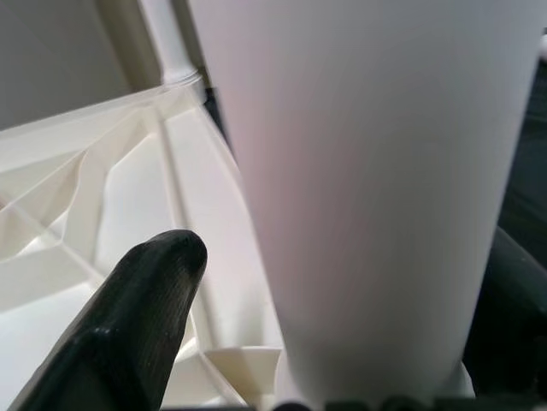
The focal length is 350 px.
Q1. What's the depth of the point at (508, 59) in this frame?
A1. 4.2 centimeters

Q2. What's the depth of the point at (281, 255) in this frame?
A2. 5.9 centimeters

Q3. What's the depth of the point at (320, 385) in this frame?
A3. 6.9 centimeters

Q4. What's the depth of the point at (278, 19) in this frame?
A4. 4.1 centimeters

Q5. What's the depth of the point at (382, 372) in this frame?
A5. 6.1 centimeters

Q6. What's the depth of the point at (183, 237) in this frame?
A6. 8.9 centimeters

